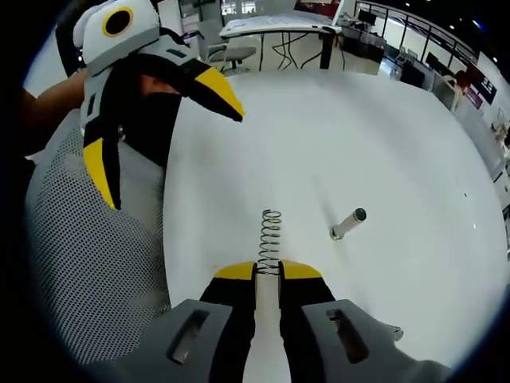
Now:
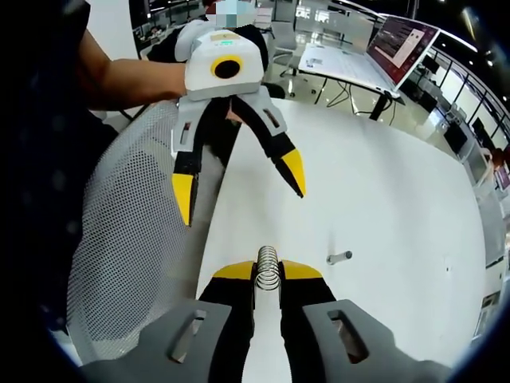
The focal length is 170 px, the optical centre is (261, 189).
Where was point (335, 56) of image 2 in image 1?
[260, 19]
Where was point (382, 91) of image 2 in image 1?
[320, 28]
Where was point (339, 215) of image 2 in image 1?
[323, 169]
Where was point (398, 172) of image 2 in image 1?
[371, 107]
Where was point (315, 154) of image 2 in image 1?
[267, 114]
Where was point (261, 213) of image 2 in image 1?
[219, 202]
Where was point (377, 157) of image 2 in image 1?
[341, 98]
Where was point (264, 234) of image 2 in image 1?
[230, 228]
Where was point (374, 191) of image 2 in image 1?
[354, 131]
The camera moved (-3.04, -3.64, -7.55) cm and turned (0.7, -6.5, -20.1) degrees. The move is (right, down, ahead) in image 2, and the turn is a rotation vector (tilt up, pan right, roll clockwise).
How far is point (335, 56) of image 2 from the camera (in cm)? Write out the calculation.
Match in image 1: (260, 19)
Lens distortion: too large to triangulate
Estimated depth: about 37.3 cm
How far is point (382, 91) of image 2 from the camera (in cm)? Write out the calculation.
Match in image 1: (320, 28)
Lens distortion: too large to triangulate
Estimated depth: about 27.6 cm
